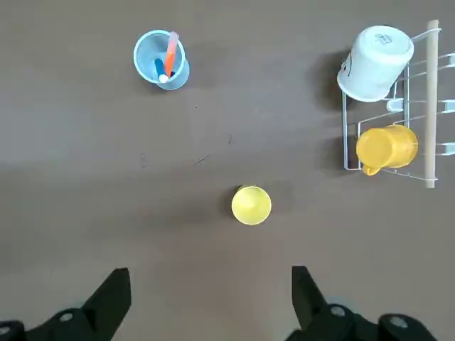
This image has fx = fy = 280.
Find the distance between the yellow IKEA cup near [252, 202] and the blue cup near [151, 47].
About 34.9 centimeters
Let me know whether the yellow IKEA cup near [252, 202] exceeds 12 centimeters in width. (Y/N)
N
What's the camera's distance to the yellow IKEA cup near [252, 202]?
About 54.0 centimeters
